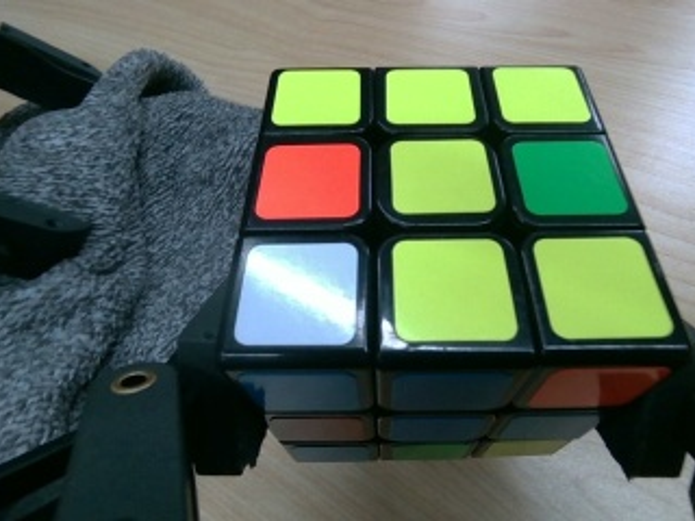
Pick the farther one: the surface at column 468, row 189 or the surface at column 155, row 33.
The surface at column 155, row 33, it's more distant.
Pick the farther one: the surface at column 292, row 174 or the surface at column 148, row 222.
The surface at column 148, row 222, it's more distant.
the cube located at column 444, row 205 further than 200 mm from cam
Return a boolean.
false
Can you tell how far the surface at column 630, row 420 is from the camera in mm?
It's 67 mm away.
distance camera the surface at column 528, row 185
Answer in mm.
Roughly 69 mm.
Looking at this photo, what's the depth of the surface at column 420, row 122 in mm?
Roughly 75 mm.
